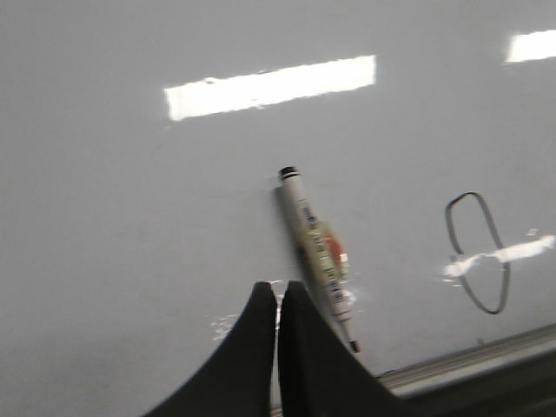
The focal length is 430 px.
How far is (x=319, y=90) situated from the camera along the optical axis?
0.37 meters

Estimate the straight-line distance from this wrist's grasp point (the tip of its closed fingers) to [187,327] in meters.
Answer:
0.20

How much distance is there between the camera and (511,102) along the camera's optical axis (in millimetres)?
409

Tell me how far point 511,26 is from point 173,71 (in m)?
0.34

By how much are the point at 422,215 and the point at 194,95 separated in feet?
0.69

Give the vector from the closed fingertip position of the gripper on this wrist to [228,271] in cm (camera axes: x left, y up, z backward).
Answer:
(3.5, -2.5, -19.2)

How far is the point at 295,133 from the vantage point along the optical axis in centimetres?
35.2

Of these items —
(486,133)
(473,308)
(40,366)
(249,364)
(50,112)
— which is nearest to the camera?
(249,364)

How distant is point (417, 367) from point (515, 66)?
0.996 feet

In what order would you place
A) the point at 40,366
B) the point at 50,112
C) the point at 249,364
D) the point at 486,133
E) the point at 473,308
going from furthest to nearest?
1. the point at 486,133
2. the point at 473,308
3. the point at 50,112
4. the point at 40,366
5. the point at 249,364

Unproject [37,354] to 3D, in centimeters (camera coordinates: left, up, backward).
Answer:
(15.0, -10.2, -27.0)

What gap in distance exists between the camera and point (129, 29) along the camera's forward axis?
0.35 metres

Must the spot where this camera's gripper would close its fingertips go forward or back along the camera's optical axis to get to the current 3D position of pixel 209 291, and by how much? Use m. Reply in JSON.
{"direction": "forward", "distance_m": 0.186}

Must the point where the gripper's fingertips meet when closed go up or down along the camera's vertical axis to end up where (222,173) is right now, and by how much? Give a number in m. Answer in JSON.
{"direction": "up", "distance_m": 0.047}

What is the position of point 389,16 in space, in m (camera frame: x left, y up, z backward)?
(-0.105, 0.166, -0.409)

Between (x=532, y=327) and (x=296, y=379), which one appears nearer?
(x=296, y=379)

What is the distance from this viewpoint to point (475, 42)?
423 millimetres

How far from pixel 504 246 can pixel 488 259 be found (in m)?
0.02

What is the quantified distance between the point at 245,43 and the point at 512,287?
0.30 meters

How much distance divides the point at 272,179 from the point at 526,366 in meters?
0.24

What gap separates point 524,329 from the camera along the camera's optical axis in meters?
0.34

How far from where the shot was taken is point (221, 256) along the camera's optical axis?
1.018ft

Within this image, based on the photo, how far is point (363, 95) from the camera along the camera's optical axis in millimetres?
377

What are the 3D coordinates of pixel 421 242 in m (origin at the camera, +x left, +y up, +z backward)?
(-0.116, -0.042, -0.347)

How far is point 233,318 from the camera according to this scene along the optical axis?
0.30m

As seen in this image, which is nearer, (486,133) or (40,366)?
(40,366)

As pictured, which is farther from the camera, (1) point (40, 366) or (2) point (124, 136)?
(2) point (124, 136)
